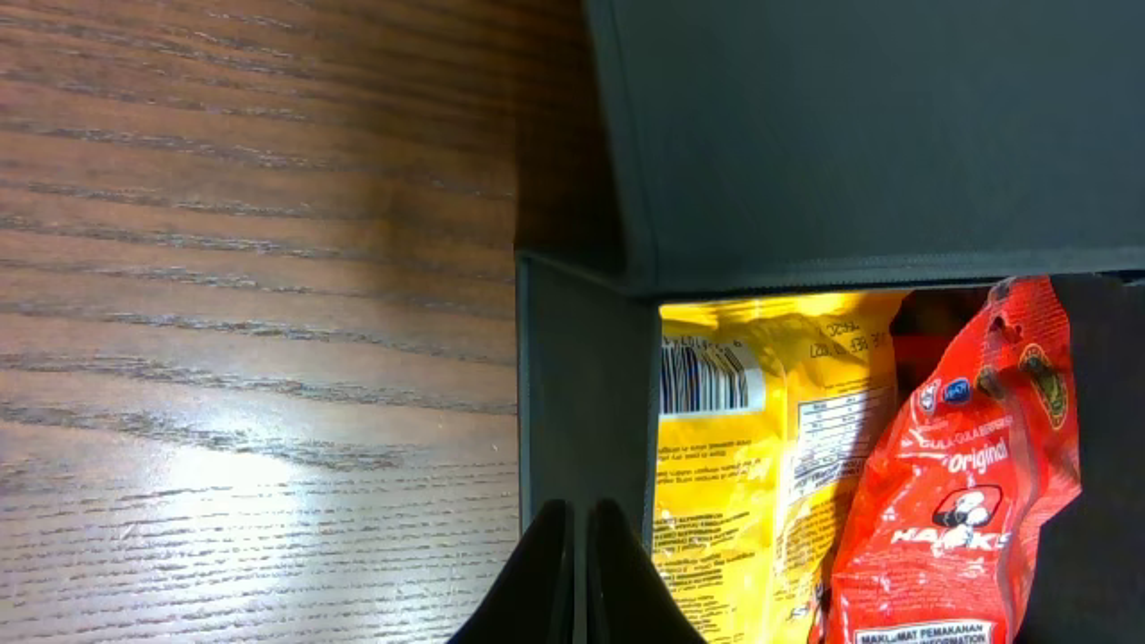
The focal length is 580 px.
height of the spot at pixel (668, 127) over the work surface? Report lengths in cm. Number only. 7.4
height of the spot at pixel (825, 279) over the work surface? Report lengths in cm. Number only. 8.6
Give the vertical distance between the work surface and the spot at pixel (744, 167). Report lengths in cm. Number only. 7.8
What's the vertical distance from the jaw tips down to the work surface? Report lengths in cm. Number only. 8.1
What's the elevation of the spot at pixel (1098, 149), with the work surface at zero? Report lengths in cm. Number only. 7.7
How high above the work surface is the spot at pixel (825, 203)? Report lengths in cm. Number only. 8.1
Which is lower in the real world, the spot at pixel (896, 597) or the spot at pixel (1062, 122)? spot at pixel (896, 597)
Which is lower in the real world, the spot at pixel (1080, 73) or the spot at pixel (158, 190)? spot at pixel (158, 190)
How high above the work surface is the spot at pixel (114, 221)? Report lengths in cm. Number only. 0.0
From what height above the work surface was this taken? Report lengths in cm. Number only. 16.3
